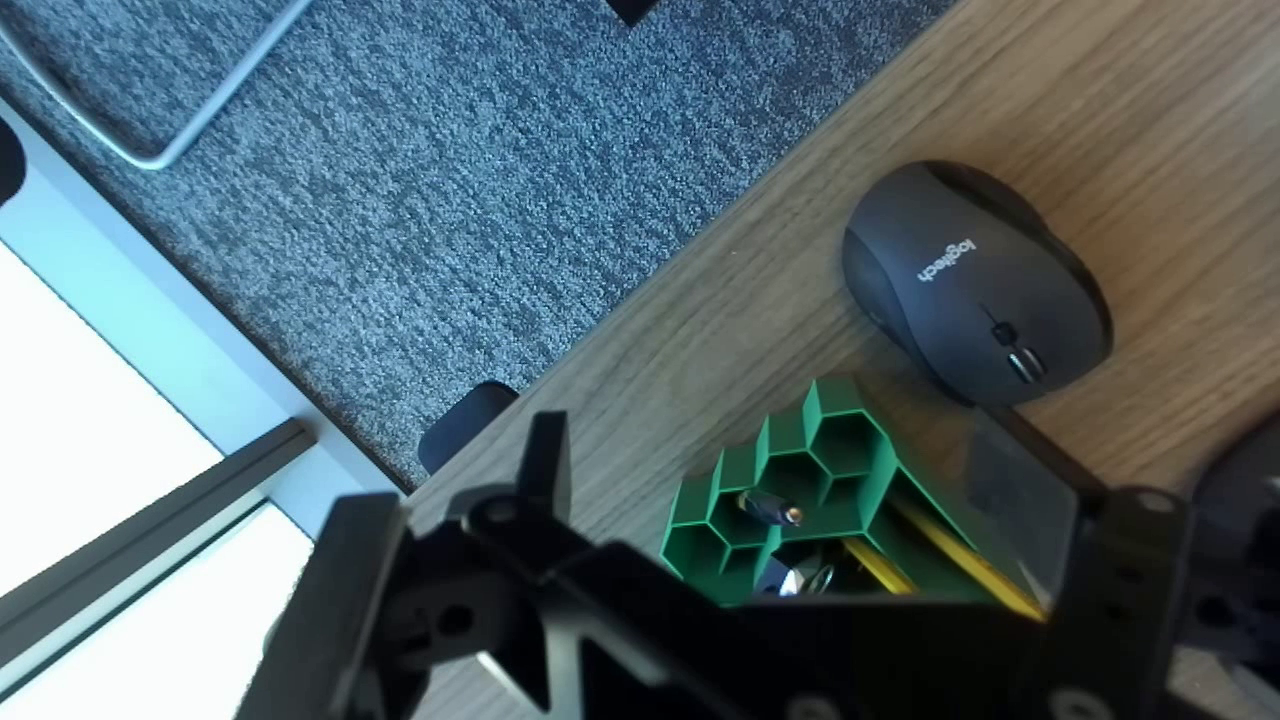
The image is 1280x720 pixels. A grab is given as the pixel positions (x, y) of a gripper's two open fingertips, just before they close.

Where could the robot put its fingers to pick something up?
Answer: [[840, 319], [1056, 196]]

